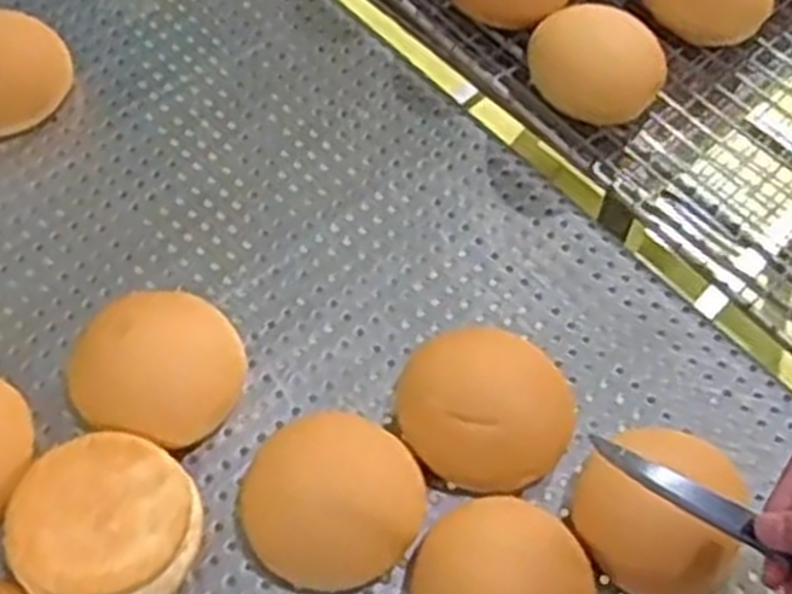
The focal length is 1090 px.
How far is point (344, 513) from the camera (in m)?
0.585
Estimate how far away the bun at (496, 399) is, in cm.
64.6
